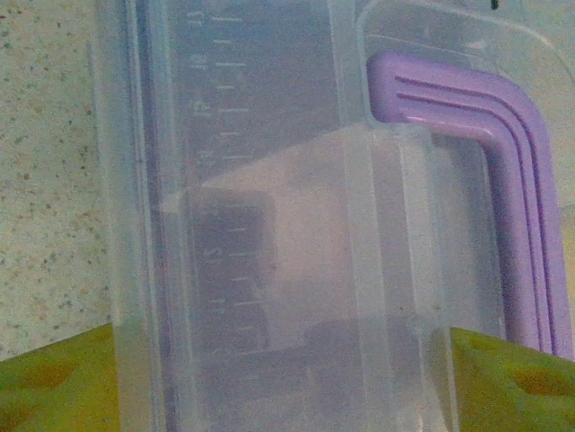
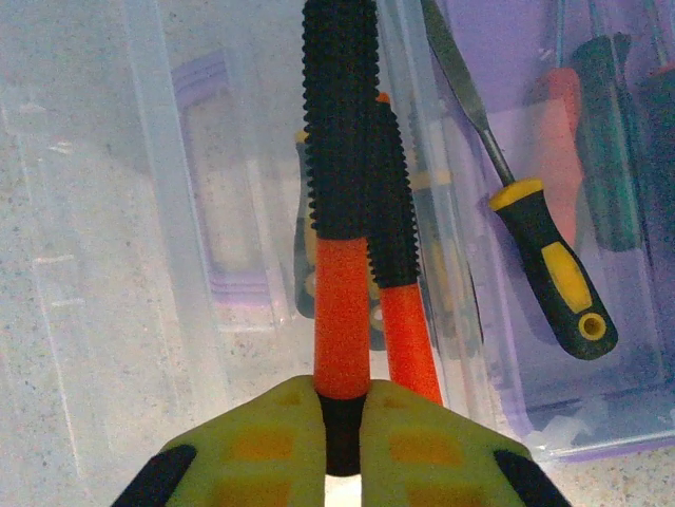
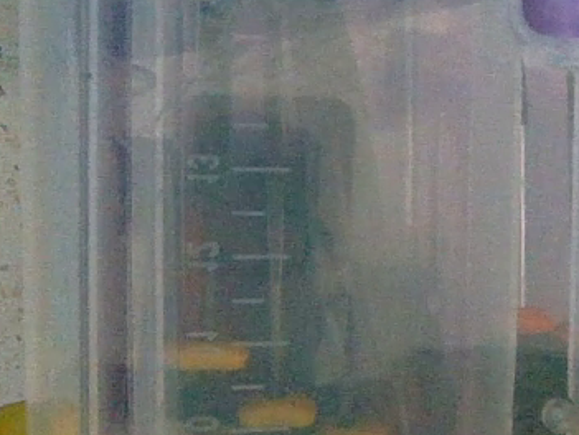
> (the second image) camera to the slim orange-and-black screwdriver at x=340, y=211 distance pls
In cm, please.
7.2 centimeters
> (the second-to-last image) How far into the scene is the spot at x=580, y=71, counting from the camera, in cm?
19.9 centimeters
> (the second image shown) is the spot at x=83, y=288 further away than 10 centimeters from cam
Yes
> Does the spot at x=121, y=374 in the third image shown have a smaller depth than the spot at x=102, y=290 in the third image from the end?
Yes
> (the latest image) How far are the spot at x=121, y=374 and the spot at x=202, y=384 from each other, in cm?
0.9 centimeters
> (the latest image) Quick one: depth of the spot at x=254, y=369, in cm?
7.9 centimeters
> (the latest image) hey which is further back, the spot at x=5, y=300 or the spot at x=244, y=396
The spot at x=5, y=300
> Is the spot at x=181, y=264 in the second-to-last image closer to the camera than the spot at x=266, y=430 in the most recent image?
No
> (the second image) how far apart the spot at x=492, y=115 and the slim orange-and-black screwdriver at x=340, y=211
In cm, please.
16.9 centimeters
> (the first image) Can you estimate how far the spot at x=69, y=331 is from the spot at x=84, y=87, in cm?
12.3 centimeters
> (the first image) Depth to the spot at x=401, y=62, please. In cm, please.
9.9 centimeters
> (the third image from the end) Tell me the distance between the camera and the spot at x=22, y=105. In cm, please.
17.0 centimeters
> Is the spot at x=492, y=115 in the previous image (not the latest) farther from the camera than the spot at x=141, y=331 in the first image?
Yes
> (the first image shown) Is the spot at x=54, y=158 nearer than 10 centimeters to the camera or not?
No
